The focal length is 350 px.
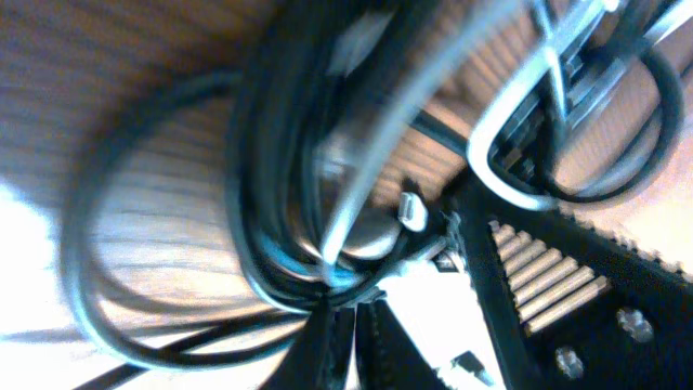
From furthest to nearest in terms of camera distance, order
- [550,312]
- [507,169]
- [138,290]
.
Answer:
[507,169], [550,312], [138,290]

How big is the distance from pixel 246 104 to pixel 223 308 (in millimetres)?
70

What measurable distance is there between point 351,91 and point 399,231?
71 mm

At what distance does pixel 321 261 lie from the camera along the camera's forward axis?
4.39 inches

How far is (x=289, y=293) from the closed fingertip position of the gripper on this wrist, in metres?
0.023

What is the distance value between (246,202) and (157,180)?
2.0cm

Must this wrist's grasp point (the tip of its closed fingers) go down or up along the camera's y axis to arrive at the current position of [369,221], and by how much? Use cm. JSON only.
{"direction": "up", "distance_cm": 2.5}

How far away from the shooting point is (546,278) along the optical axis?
11.1 centimetres

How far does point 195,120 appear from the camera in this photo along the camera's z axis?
61 mm

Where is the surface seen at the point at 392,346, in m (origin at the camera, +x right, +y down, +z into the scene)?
(0.008, 0.029, 0.068)

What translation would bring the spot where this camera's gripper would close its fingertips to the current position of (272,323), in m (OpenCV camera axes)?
(-0.027, 0.013, 0.032)

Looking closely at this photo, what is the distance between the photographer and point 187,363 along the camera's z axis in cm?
10.3

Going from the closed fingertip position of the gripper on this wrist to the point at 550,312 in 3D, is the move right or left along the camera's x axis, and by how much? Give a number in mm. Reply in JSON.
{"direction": "right", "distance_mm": 63}

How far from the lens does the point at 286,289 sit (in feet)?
0.354

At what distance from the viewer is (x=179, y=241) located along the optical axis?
7.8 centimetres

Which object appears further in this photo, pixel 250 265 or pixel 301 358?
pixel 250 265

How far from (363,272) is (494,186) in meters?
0.056

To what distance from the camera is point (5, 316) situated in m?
0.068

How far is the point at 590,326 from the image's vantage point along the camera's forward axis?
0.333 ft

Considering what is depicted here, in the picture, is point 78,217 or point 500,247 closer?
point 78,217

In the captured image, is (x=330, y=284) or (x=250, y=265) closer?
(x=250, y=265)

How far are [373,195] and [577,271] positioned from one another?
0.067 meters

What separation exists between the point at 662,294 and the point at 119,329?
14.2 cm

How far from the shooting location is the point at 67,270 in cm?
6.8

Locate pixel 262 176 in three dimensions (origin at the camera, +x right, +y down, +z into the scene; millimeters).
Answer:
(-19, -4, 77)

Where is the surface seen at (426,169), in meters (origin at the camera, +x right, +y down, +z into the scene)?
(0.025, -0.008, 0.116)

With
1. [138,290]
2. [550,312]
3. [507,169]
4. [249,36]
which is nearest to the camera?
[249,36]
